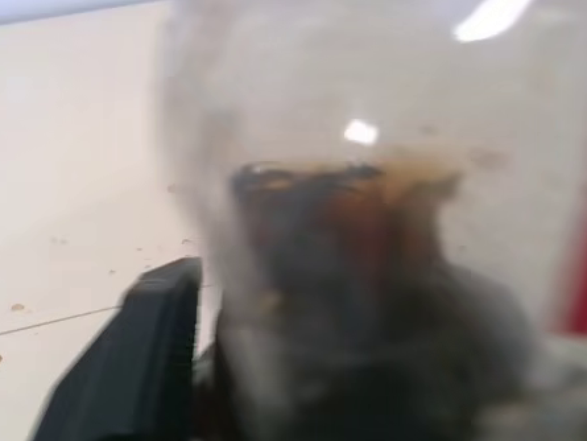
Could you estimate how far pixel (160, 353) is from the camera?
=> 65 mm.
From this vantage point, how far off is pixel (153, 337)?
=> 66 mm.
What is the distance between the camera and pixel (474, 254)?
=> 127 mm.
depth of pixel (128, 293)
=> 74 mm.
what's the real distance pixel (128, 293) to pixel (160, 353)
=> 14 mm.
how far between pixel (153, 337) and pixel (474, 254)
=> 87 mm.
